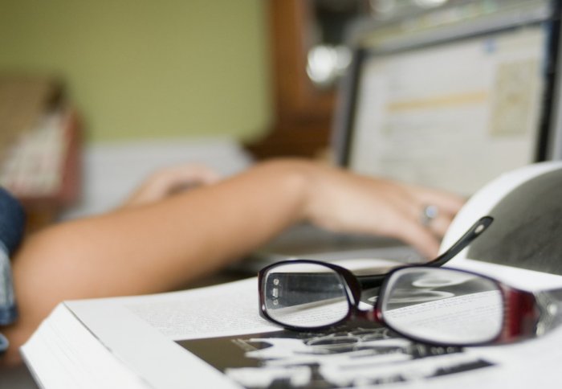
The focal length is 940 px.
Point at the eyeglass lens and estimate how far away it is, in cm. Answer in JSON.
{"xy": [442, 306], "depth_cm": 37.9}
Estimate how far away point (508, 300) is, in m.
0.34
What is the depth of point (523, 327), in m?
0.34
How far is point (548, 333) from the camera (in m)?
0.35
